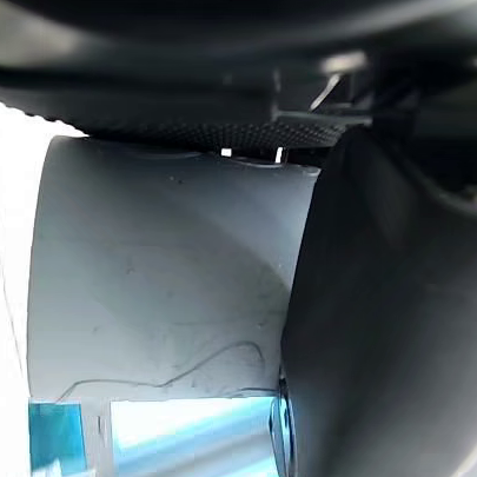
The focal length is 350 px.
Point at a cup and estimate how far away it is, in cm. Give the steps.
Pixel: (158, 285)
Endpoints: (149, 399), (181, 153)
Span in the image = sqrt((181 - 149)^2 + (399 - 153)^2) = 248 px
Real span: about 5.6 cm
Depth = focal length * real span / span in the image = 350 * 5.6 / 248 = 7.9 cm
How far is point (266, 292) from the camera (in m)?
0.080
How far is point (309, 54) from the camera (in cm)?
4.4
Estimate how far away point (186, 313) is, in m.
0.077
